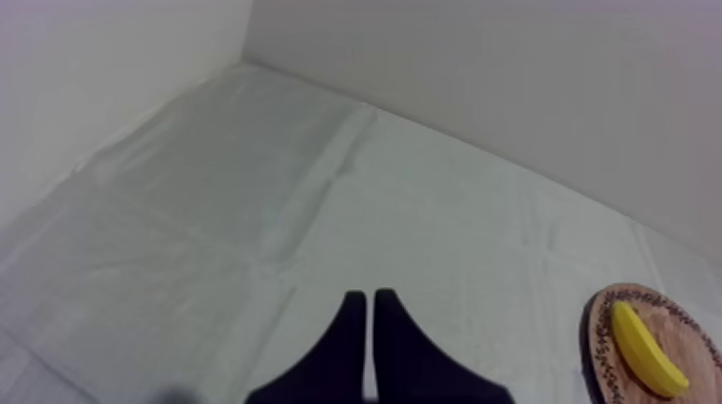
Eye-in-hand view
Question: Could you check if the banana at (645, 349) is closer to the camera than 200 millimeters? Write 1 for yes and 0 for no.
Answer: 0

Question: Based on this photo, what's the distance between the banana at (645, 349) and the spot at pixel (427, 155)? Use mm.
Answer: 392 millimeters

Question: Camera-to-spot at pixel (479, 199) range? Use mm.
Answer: 545 millimeters

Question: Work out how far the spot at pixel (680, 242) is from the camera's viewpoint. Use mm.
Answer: 650 millimeters

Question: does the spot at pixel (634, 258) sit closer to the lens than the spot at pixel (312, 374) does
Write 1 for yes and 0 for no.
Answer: 0

